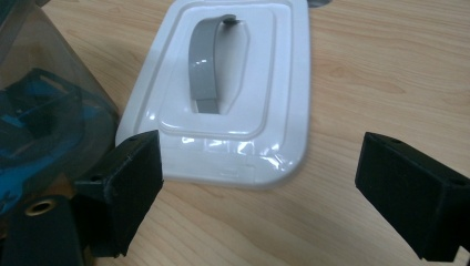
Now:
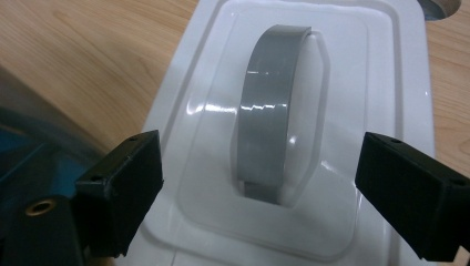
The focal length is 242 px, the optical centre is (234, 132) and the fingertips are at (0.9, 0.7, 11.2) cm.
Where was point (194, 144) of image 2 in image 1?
[167, 92]
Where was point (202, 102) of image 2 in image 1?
[171, 69]
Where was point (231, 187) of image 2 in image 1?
[190, 109]
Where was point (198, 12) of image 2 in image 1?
[167, 18]
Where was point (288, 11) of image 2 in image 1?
[226, 11]
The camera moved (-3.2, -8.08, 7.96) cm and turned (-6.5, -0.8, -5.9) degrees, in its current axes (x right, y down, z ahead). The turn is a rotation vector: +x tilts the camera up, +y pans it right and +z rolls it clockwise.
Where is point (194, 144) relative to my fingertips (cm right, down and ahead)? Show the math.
Match in image 1: (167, 92)
Lens distortion: small
Without the rotation = (167, 92) rotated by (6.5, 0.8, 5.9) degrees = (175, 57)
Parallax in y = 57 - 144 = -87 px
Pixels from centre = 57 - 132 = -75 px
Depth = (focal length × move down - pixels from centre × move ahead) / parallax = (242 × (-8.08) - (-75) × 7.96) / (-87) = (-1955.36 - (-597)) / (-87) = -1358.36 / (-87) = 15.6 cm
Right of the camera = (x - centre x) × depth / focal length = (194 - 234) × 15.6 / 242 = -2.6 cm
Down from the camera = (y - centre y) × depth / focal length = (144 - 132) × 15.6 / 242 = 0.8 cm
Offset = (right, down, depth) - fingertips = (-2.6, 0.8, 15.6) - (0.9, 0.7, 11.2) = (-3.5, 0.1, 4.4) cm
Between the fingers? no
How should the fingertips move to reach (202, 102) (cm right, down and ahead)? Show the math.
Match in image 1: (171, 69)
Lens distortion: small
Without the rotation = (171, 69) rotated by (6.5, 0.8, 5.9) degrees = (181, 33)
Parallax in y = 33 - 102 = -69 px
Pixels from centre = 33 - 132 = -99 px
Depth = (focal length × move down - pixels from centre × move ahead) / parallax = (242 × (-8.08) - (-99) × 7.96) / (-69) = (-1955.36 - (-788.04)) / (-69) = -1167.32 / (-69) = 16.9 cm
Right of the camera = (x - centre x) × depth / focal length = (202 - 234) × 16.9 / 242 = -2.2 cm
Down from the camera = (y - centre y) × depth / focal length = (102 - 132) × 16.9 / 242 = -2.1 cm
Offset = (right, down, depth) - fingertips = (-2.2, -2.1, 16.9) - (0.9, 0.7, 11.2) = (-3.1, -2.8, 5.7) cm
Between the fingers? no
